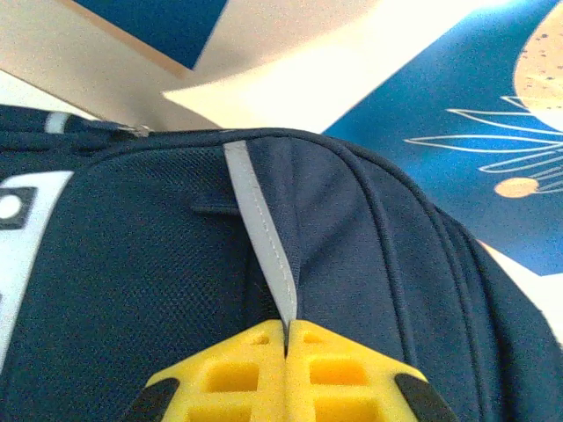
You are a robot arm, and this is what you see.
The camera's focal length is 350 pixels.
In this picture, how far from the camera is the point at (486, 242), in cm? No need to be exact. I'd estimate 44 cm.
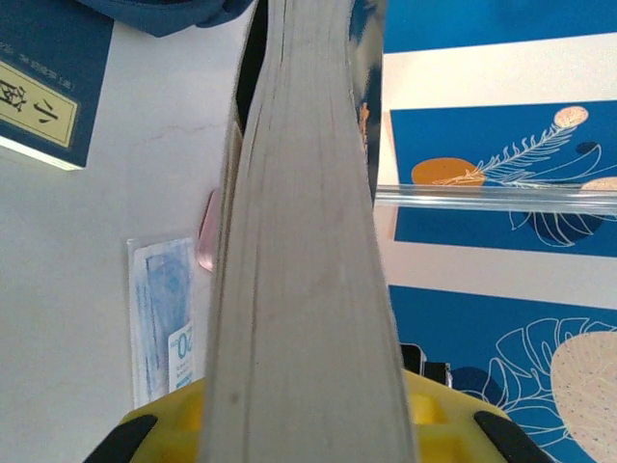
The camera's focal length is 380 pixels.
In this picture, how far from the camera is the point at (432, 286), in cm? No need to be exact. I'd estimate 84 cm.
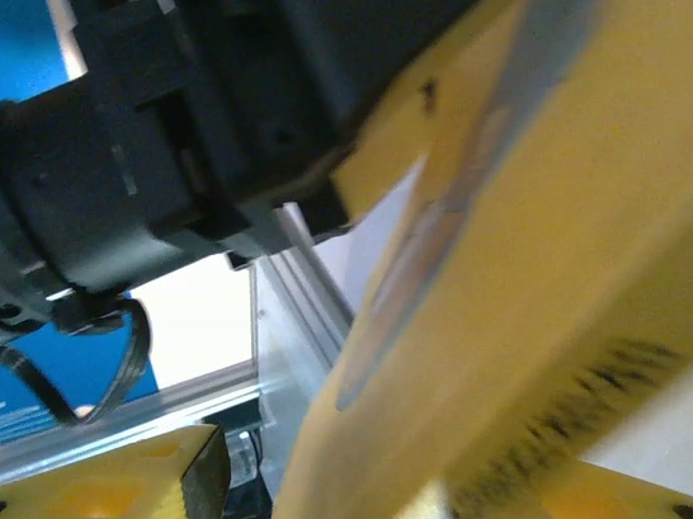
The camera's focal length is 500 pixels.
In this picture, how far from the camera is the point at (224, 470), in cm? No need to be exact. I'd estimate 9 cm.
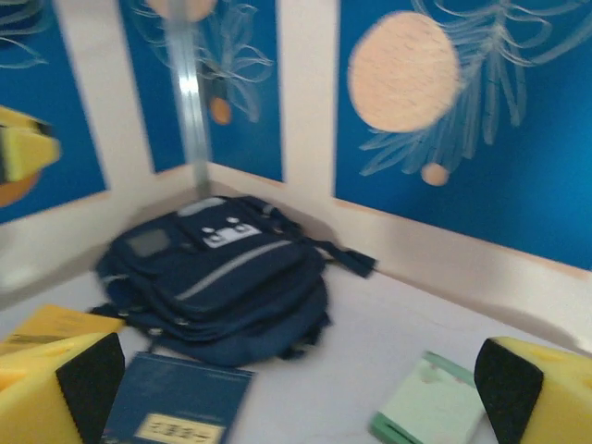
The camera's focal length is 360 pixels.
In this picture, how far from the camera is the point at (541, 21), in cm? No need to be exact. I'd estimate 42 cm.
